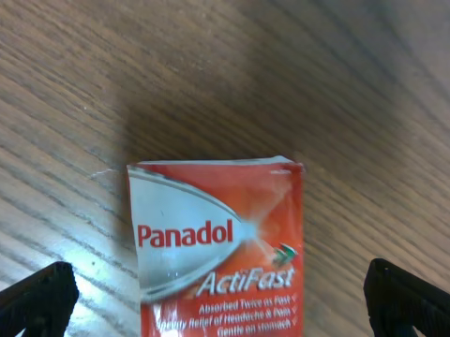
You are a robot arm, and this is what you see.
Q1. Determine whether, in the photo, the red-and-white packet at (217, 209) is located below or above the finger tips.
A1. above

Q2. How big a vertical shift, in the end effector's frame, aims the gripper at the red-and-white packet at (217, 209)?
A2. 0.6 cm up

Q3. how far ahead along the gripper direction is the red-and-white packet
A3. 2.9 cm

